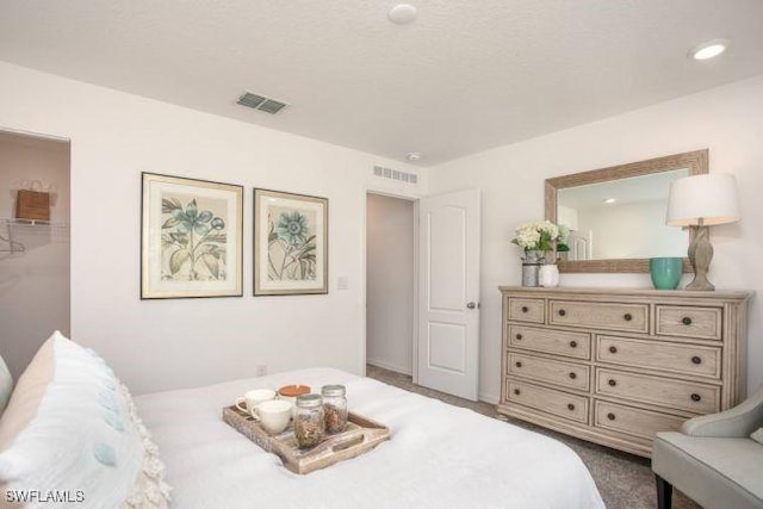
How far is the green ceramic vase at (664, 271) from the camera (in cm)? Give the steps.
Opposite edges: (648, 271), (683, 271)
True size ≈ 22.6 cm
Size in the image = 683 − 648 = 35 px
Focal length ≈ 390 px
Distance = focal length × true size / size in the image = 390 × 22.6 / 35 = 251.8 cm
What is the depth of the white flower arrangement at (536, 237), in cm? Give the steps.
Opposite edges: (512, 237), (560, 237)
True size ≈ 39.8 cm
Size in the image = 560 − 512 = 48 px
Distance = focal length × true size / size in the image = 390 × 39.8 / 48 = 323.4 cm
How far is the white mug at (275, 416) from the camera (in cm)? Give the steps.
Opposite edges: (254, 413), (292, 413)
True size ≈ 13.1 cm
Size in the image = 292 − 254 = 38 px
Distance = focal length × true size / size in the image = 390 × 13.1 / 38 = 134.4 cm
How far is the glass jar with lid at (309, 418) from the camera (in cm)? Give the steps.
Opposite edges: (307, 393), (309, 448)
True size ≈ 17.5 cm
Size in the image = √((309 − 307)² + (448 − 393)²) = 55 px
Distance = focal length × true size / size in the image = 390 × 17.5 / 55 = 124.1 cm
